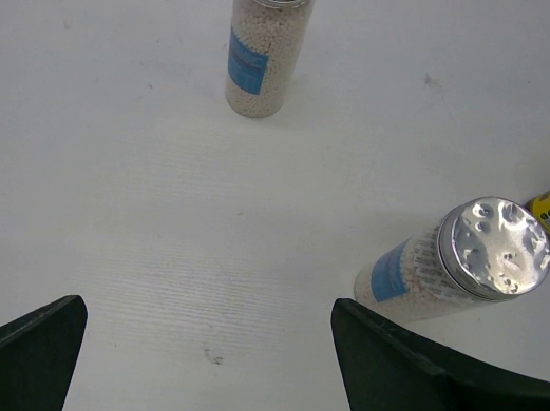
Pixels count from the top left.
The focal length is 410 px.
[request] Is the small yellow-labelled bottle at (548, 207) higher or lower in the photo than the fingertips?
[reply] In the photo, the small yellow-labelled bottle at (548, 207) appears higher than the fingertips.
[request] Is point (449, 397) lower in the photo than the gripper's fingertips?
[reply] Yes.
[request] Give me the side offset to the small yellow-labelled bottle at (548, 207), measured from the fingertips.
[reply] I'd say 28.7 centimeters right.
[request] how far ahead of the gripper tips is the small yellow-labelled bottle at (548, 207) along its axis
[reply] 18.0 centimeters.
